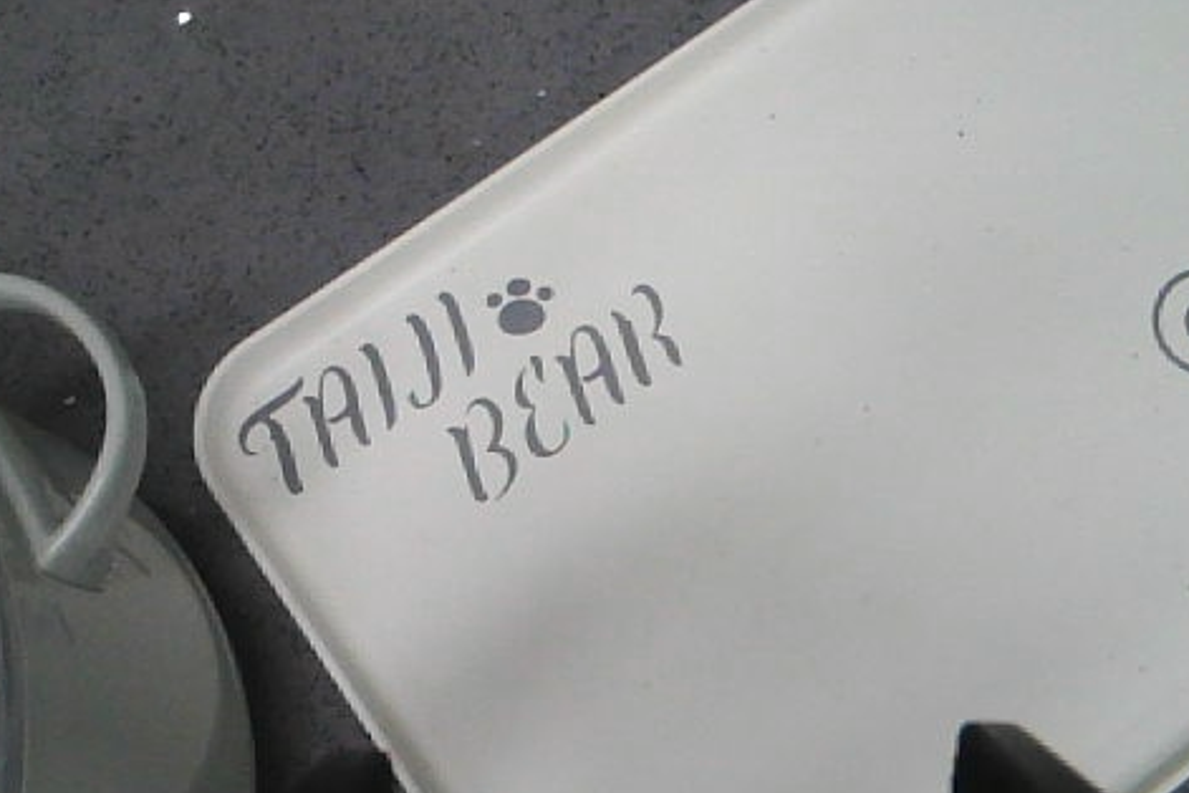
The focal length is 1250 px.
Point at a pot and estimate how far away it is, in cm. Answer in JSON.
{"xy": [69, 736], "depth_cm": 25.0}
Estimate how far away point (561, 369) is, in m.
0.390
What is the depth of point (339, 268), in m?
0.409
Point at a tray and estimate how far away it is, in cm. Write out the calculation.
Position in the image: (988, 342)
Opposite edges: (677, 55), (1167, 787)
Span in the image = sqrt((1167 - 677)^2 + (787 - 55)^2) = 881 px
Actual span: about 27.0 cm
Depth = focal length * actual span / span in the image = 1250 * 27.0 / 881 = 38.3 cm
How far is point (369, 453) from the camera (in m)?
0.385
